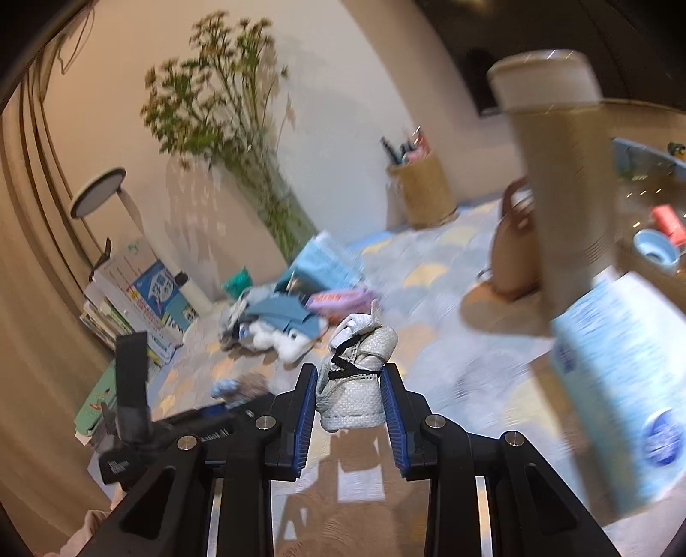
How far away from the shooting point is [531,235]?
0.592 feet

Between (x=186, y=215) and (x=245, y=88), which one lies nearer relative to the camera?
(x=245, y=88)

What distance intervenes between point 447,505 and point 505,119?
570mm

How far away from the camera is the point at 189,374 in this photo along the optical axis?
41.8cm

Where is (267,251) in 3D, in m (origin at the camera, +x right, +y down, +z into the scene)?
(-0.176, -0.120, 0.576)

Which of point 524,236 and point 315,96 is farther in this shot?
point 315,96

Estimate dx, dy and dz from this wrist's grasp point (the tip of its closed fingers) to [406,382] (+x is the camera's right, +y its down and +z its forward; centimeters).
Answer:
(5.0, 2.9, 8.1)

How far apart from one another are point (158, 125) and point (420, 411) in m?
0.60

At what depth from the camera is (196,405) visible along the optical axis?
330 mm

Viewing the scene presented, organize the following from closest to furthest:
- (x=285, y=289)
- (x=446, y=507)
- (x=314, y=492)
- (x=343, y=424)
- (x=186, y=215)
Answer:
(x=446, y=507)
(x=343, y=424)
(x=314, y=492)
(x=285, y=289)
(x=186, y=215)

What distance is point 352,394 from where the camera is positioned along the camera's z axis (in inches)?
4.28

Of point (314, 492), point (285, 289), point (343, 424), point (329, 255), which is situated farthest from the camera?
point (285, 289)

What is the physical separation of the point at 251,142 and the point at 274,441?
1.468ft

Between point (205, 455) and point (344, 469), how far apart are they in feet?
0.46

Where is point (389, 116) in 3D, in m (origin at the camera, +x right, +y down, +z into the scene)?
(0.079, -0.335, 0.382)

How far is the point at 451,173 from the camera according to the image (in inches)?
16.93

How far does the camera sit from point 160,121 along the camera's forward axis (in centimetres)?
31.3

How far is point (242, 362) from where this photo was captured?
0.36 metres

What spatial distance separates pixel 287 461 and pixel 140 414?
0.13 metres

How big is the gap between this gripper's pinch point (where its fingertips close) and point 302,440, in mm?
57

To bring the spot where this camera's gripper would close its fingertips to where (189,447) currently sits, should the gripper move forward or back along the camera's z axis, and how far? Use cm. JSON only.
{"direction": "back", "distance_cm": 6.9}

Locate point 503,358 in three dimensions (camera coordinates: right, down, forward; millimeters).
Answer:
(124, 42, 177)

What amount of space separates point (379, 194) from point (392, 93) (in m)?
0.20

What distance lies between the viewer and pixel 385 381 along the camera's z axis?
104 mm

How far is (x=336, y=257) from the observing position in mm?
311

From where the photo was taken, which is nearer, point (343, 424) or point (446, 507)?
point (446, 507)

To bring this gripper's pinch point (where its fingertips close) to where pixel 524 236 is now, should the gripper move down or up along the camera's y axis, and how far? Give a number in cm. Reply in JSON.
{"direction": "up", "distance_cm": 9.4}
